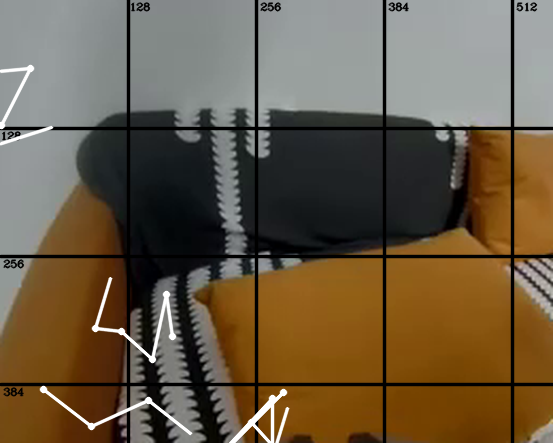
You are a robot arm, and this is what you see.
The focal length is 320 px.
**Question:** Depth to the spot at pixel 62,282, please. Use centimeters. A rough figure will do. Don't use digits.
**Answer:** thirty-six centimetres

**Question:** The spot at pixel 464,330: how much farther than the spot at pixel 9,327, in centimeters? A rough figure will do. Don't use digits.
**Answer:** eight centimetres

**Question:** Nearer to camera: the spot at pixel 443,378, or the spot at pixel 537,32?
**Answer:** the spot at pixel 443,378

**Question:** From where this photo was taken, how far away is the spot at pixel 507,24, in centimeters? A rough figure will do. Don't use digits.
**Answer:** sixty-seven centimetres

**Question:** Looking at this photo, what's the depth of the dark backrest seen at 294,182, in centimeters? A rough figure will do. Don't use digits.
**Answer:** sixty-six centimetres

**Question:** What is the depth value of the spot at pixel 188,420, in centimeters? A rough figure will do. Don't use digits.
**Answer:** thirty-six centimetres

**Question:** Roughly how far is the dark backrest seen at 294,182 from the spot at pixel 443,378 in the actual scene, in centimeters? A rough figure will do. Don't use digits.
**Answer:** forty-six centimetres

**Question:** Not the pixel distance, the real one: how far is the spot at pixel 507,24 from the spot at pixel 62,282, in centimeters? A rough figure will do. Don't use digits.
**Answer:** one hundred eight centimetres

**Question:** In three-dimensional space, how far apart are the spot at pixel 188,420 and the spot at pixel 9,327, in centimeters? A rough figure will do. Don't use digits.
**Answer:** twenty-four centimetres

